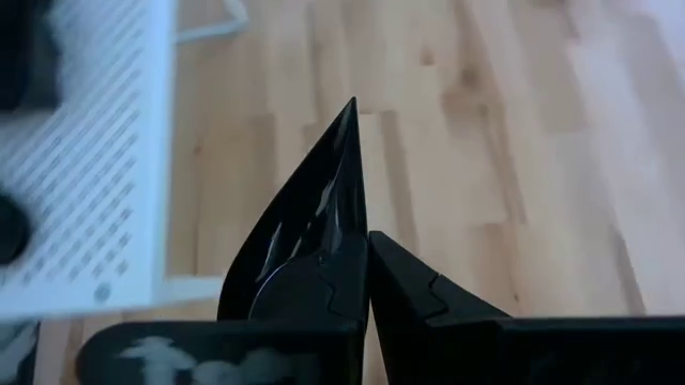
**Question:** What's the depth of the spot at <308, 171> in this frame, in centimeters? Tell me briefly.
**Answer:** Relative to the camera, the spot at <308, 171> sits at a depth of 13.4 cm.

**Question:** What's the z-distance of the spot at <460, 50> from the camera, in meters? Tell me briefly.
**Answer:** From the lens, the spot at <460, 50> is about 0.368 m away.

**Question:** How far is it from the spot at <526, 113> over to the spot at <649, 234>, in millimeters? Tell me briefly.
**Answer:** Between the spot at <526, 113> and the spot at <649, 234>, the distance is 148 mm.

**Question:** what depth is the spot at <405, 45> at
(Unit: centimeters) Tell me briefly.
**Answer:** The distance from the camera to the spot at <405, 45> is 38.0 cm.

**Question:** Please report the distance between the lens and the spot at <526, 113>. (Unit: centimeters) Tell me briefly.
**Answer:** The distance between the lens and the spot at <526, 113> is 34.0 cm.

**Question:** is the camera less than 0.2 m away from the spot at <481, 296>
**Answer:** no

